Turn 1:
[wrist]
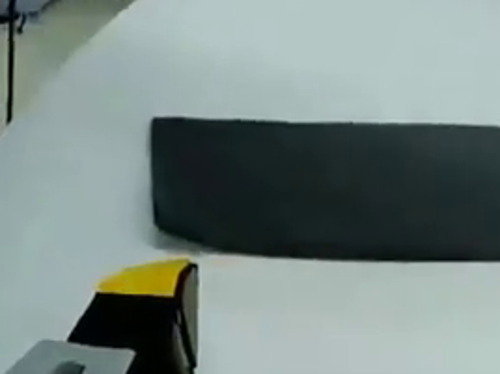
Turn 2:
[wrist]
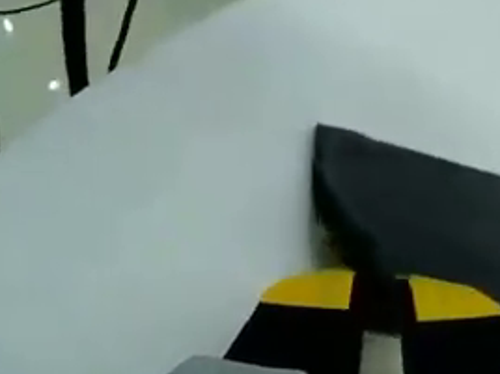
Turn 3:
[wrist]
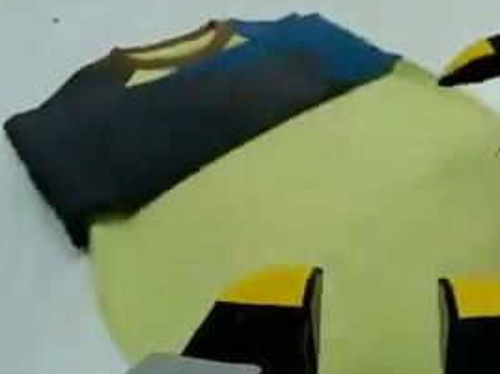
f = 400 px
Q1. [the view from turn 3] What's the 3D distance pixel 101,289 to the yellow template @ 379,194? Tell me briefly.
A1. Roughly 18.5 centimetres.

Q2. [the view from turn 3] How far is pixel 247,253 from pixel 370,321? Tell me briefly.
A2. Around 7.6 centimetres, point to point.

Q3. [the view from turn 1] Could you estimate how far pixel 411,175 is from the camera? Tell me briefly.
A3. Roughly 22.9 centimetres from the viewpoint.

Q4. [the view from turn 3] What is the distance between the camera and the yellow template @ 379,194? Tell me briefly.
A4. Roughly 25.5 centimetres from the viewpoint.

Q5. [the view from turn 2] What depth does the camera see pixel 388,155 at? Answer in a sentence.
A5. It's roughly 18.0 centimetres from the lens.

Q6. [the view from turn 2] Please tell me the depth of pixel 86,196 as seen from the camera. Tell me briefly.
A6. Somewhere near 14.4 centimetres.

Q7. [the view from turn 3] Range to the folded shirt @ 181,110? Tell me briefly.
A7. Looks like 31.0 centimetres.

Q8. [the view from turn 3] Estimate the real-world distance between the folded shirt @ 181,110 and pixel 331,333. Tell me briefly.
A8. Around 20.2 centimetres, point to point.

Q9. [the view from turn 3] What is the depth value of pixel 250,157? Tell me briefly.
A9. Depth: 28.1 centimetres.

